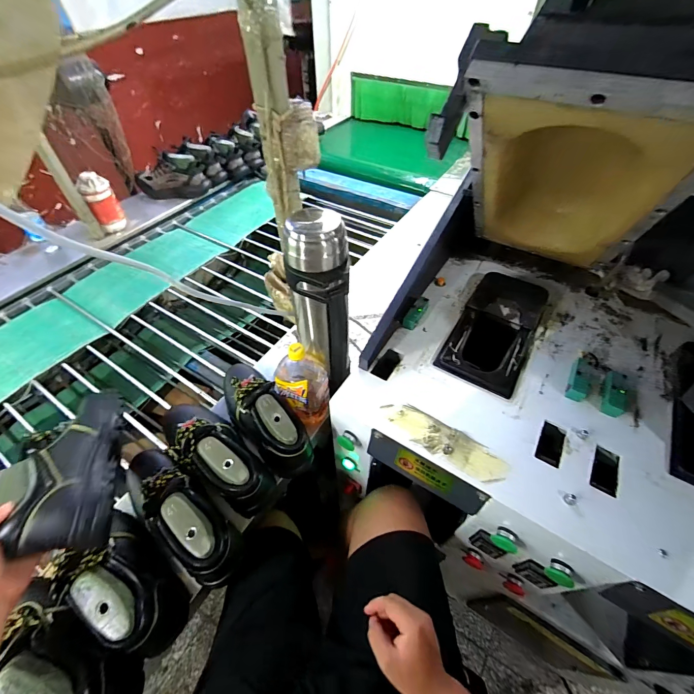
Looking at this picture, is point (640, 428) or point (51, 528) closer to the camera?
point (51, 528)

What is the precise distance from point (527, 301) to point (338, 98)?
76.15 inches

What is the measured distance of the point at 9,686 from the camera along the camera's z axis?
37.9 centimetres

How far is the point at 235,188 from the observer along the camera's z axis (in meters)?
1.538

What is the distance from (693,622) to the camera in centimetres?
43.4

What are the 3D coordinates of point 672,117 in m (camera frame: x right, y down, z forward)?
(0.307, -0.217, 0.315)

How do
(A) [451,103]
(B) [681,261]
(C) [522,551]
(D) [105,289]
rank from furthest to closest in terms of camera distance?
1. (D) [105,289]
2. (B) [681,261]
3. (C) [522,551]
4. (A) [451,103]

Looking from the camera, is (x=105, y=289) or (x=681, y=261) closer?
(x=681, y=261)

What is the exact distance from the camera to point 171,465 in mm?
597

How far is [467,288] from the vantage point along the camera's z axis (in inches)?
31.69

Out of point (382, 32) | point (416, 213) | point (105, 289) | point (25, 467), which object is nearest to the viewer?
point (25, 467)

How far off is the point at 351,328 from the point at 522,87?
2.054ft

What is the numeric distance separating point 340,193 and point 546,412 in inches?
51.45

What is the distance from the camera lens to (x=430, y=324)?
2.390ft

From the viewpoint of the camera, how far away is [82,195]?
1122 millimetres

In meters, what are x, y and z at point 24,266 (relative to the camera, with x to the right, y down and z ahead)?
(-1.075, -0.268, 1.112)

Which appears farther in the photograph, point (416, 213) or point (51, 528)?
point (416, 213)

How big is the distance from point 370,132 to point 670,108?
82.53 inches

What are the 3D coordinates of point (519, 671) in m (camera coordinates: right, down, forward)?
(0.539, 1.012, 1.040)

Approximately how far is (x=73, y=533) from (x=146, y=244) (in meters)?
1.105

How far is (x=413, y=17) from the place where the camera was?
1630 mm

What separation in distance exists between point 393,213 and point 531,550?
1.306 m

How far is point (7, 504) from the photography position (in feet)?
1.361
